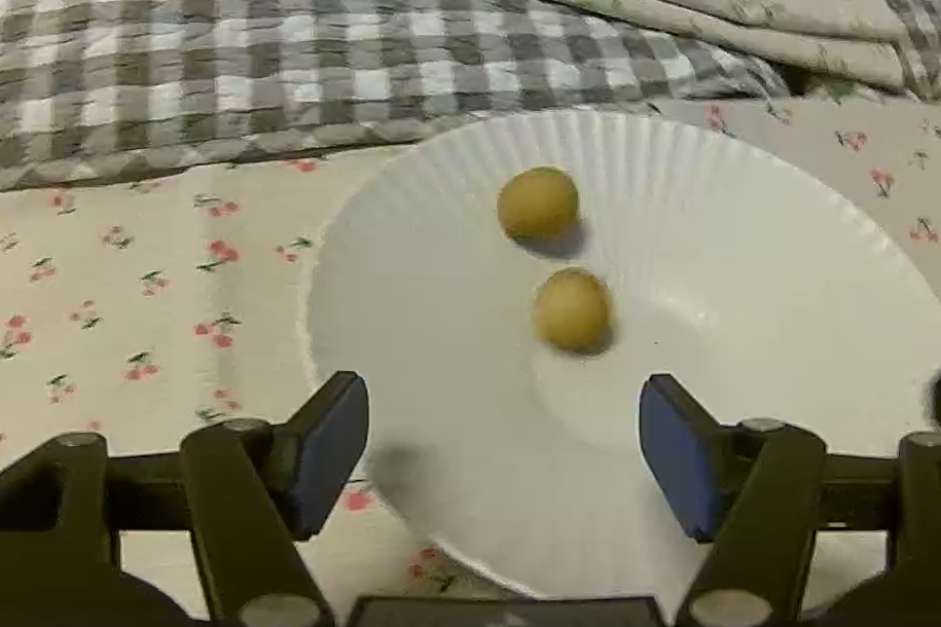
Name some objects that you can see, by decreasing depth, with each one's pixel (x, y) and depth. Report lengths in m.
green olive: [538, 204]; 0.277 m
green olive: [572, 311]; 0.254 m

